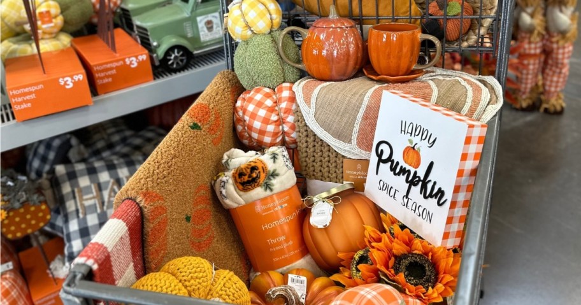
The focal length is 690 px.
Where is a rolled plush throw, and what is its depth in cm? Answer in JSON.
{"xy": [265, 209], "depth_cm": 132.7}
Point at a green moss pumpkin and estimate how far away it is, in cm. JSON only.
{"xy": [265, 61], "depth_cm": 138.8}
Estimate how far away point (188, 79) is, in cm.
183.7
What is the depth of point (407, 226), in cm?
126.7
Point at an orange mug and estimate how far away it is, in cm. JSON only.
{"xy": [398, 48], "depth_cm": 129.0}
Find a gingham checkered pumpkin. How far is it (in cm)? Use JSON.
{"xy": [266, 117], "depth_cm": 138.5}
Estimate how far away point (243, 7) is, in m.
1.39
